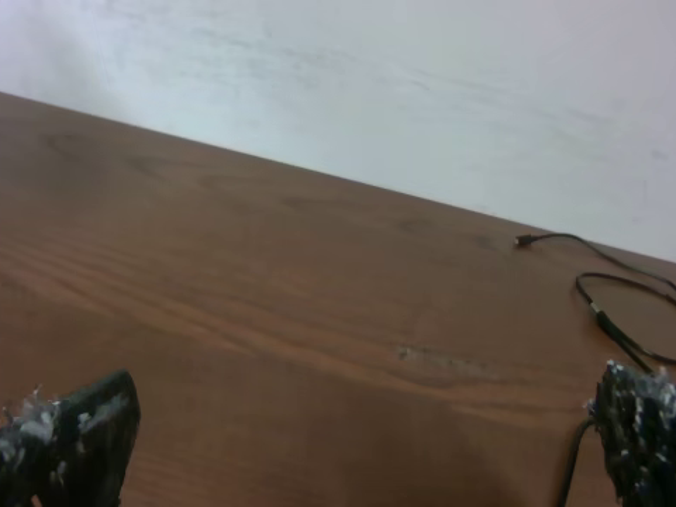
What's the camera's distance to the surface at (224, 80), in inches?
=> Approximately 23.4 inches.
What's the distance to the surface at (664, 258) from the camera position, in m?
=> Approximately 0.593 meters.
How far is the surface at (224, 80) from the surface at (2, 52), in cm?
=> Approximately 32.0 centimeters.
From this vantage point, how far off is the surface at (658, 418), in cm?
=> Approximately 7.3 centimeters.
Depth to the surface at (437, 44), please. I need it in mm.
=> Approximately 523 millimeters.
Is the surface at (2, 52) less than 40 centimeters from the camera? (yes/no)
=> No.
